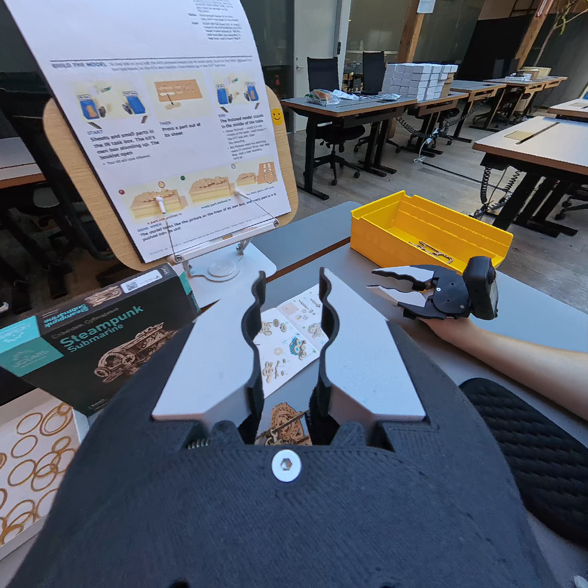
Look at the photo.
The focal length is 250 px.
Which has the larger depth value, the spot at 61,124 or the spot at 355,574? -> the spot at 61,124
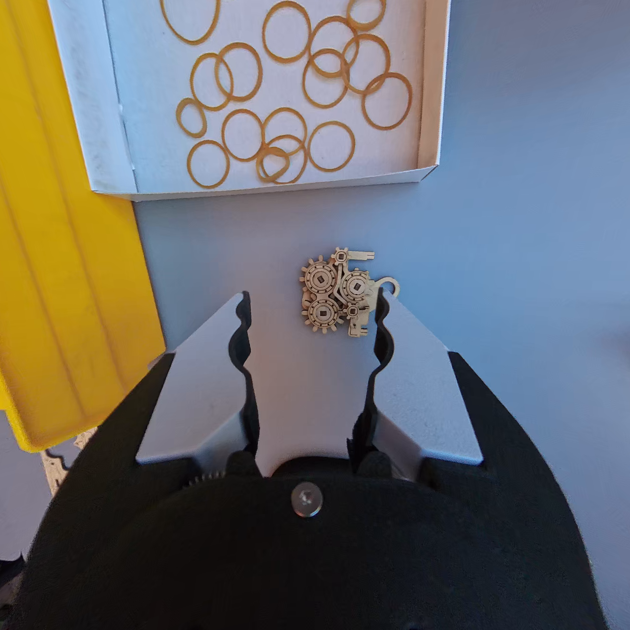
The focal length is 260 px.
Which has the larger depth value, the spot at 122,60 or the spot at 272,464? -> the spot at 272,464
